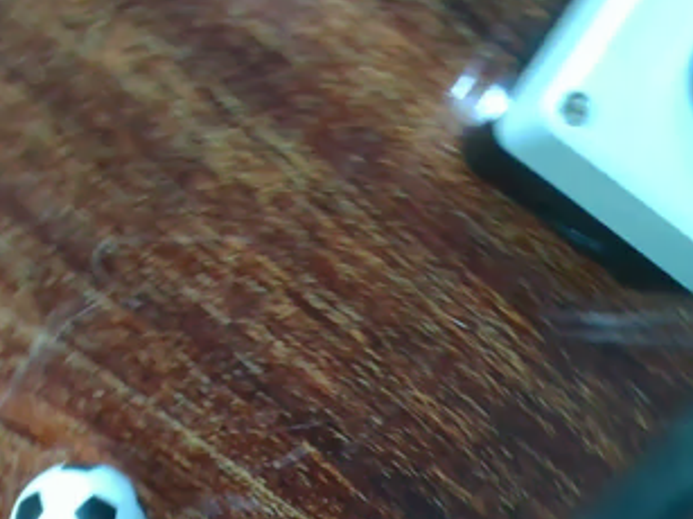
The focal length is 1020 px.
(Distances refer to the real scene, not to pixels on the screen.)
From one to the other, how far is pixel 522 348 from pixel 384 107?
0.080m

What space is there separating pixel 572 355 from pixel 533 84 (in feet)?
0.298

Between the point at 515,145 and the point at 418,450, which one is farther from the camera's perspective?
the point at 418,450

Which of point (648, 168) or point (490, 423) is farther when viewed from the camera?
point (490, 423)

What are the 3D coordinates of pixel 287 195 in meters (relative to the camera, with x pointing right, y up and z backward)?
(-0.017, 0.018, -0.287)

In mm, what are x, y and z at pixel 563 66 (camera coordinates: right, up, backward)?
(48, 43, -236)

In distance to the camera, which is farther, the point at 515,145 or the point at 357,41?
the point at 357,41

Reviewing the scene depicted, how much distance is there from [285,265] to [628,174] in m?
0.098

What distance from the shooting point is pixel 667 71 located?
23.4 centimetres

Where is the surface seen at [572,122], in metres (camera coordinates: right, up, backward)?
(0.049, 0.030, -0.231)

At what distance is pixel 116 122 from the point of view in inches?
10.96

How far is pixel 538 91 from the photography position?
0.241 meters

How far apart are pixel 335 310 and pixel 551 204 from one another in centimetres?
6.6

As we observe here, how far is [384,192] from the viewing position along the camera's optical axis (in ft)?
0.960

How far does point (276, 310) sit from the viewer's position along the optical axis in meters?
0.286

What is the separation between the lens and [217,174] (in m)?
0.284

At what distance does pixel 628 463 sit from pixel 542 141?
116 mm

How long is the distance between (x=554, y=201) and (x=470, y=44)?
0.178 ft

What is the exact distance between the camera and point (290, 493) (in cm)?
28.6

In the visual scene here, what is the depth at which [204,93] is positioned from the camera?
0.283 metres

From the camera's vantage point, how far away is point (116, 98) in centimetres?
27.8
